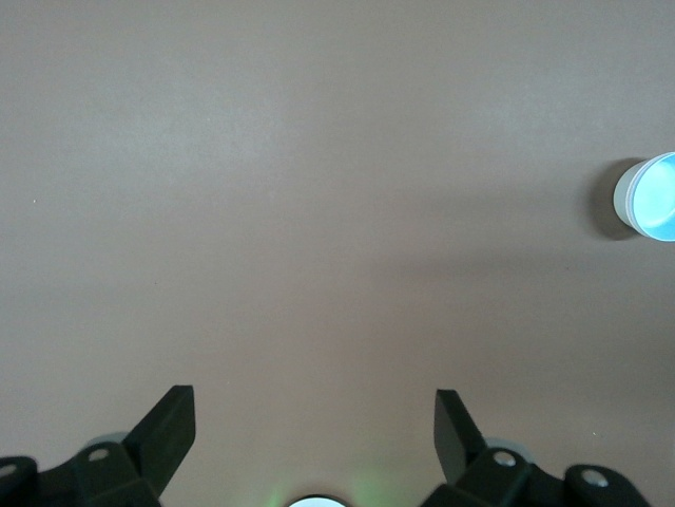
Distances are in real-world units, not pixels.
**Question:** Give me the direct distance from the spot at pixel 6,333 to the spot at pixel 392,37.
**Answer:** 72.5 centimetres

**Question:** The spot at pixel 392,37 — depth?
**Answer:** 54.9 centimetres

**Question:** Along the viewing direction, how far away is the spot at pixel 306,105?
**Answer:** 56.6 centimetres

